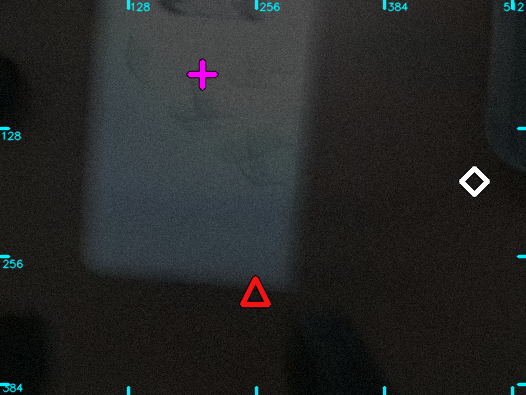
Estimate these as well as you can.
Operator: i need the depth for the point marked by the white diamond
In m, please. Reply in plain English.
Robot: 0.600 meters from the camera.
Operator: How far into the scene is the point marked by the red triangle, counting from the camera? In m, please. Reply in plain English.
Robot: Maybe 0.614 meters.
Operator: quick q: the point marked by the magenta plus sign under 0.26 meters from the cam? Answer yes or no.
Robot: no
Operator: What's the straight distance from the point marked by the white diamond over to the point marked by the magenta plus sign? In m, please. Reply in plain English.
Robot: About 0.300 meters.
